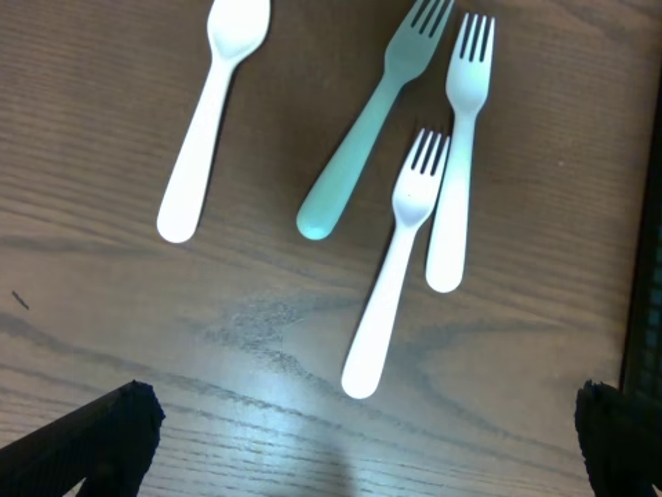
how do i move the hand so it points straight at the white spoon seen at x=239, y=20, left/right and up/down left: 71 mm; up: 78 mm
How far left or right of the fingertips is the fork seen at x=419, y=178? right: 34 mm
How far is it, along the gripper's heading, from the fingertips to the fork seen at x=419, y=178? 185 mm
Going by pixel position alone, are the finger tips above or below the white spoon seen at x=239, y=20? below
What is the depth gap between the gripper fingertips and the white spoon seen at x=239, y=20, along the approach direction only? 215 mm
